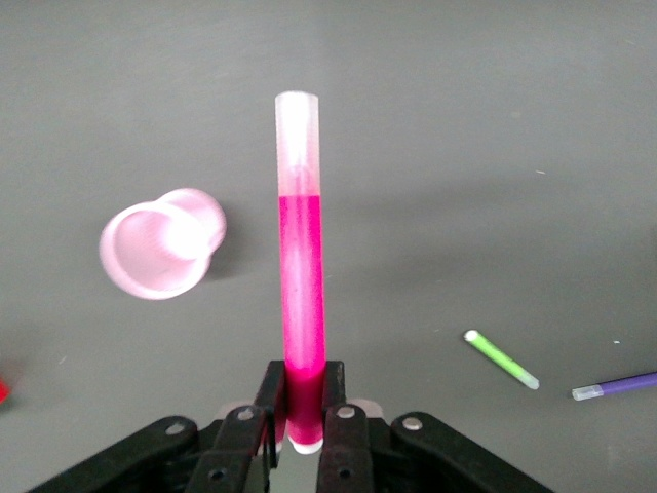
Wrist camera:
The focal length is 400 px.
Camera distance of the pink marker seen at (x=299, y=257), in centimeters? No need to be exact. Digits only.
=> 14
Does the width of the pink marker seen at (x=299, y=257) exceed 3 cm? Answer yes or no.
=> no
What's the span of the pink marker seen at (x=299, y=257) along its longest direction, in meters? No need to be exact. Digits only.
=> 0.13
